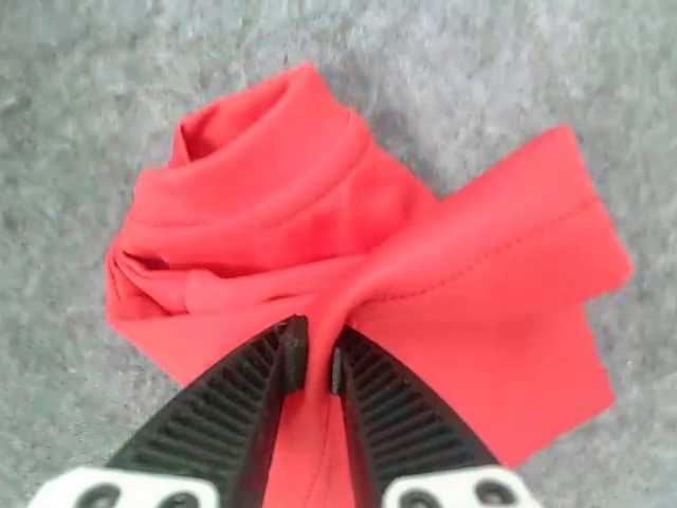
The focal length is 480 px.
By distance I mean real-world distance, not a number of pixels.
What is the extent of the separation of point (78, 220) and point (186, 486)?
0.424 feet

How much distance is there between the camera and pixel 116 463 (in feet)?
0.258

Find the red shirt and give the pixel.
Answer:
(350, 243)

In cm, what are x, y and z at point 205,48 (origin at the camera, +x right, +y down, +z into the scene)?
(-4.2, -6.6, 15.7)

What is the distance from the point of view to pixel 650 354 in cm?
20.1

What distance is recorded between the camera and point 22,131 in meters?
0.162

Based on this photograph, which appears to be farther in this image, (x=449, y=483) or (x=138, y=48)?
(x=138, y=48)

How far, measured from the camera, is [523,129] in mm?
167

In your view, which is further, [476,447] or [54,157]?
[54,157]

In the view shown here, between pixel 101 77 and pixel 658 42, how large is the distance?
0.185 meters

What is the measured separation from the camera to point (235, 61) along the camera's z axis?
0.524 ft

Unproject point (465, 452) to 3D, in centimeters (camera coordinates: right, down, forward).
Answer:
(2.3, 3.5, 8.4)

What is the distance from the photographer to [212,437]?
0.087 meters

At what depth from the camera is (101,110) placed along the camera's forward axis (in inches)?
6.38

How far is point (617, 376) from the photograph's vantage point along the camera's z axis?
0.669ft

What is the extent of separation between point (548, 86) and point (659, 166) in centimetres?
5.2

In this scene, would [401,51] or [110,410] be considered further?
[110,410]

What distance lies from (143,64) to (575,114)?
0.147 m
